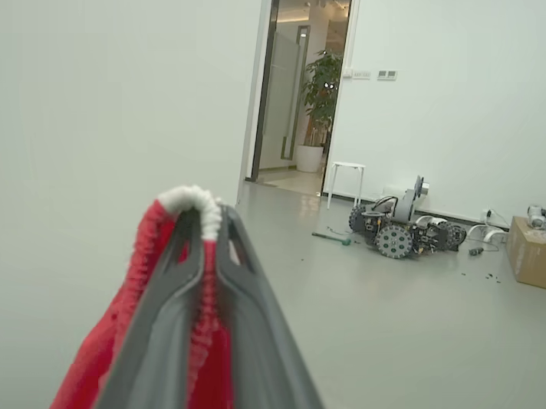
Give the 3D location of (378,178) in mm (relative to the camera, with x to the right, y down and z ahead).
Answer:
(1066, -277, 4136)

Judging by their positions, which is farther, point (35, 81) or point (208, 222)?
point (35, 81)

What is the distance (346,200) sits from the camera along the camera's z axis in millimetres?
4252

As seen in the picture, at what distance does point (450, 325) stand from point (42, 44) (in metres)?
2.036

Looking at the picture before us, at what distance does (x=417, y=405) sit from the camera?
1353mm

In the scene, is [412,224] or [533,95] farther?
[533,95]

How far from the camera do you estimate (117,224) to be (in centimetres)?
70.0

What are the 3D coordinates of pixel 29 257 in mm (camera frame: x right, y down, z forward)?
(-386, 87, 541)

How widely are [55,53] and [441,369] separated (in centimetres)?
168.3

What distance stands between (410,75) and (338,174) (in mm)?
1162

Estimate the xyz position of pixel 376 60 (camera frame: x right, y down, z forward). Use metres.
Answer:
(1.014, -1.440, 3.970)

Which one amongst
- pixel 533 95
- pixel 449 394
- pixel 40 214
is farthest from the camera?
pixel 533 95

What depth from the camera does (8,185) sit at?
0.488 meters

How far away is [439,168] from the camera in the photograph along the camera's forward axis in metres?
3.969

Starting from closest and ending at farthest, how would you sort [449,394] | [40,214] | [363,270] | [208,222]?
[208,222] < [40,214] < [449,394] < [363,270]

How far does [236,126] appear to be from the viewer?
1019 mm

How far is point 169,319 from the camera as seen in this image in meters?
0.069

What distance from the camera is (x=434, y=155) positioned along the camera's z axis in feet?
13.031

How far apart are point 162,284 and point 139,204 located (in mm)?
715

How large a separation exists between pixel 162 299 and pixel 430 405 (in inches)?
60.69

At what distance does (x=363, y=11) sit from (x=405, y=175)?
1698 mm

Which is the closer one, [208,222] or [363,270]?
[208,222]

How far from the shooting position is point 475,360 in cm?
169.6
